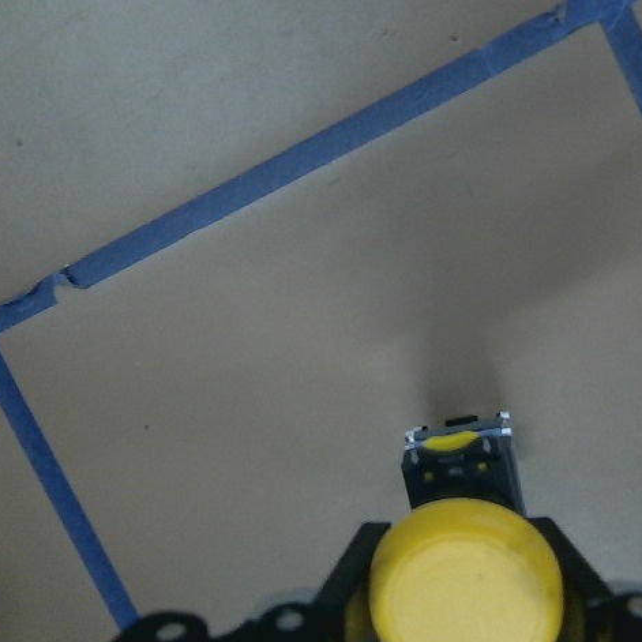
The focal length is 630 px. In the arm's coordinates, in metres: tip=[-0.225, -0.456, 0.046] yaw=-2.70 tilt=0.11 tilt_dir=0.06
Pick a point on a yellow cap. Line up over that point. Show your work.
Yellow cap: pixel (472, 585)
Where the gripper would land: (454, 557)
Offset right in the image ≈ 0.005 m
Offset up in the image ≈ 0.004 m
Image right, in the arm's axes = (cos(yaw), sin(yaw)) = (cos(-2.70), sin(-2.70)) = (-0.904, -0.427)
Image up, in the arm's axes = (-sin(yaw), cos(yaw)) = (0.427, -0.904)
Move = offset right × image right + offset up × image up = 0.005 × (-0.904, -0.427) + 0.004 × (0.427, -0.904) = (-0.003, -0.006) m
Target = tip + move = (-0.225, -0.456) + (-0.003, -0.006) = (-0.228, -0.462) m
Length of the move = √((-0.003)² + (-0.006)²) = 0.007 m
Lined up to begin with (within 0.02 m)? 0.007 < 0.02, so yes
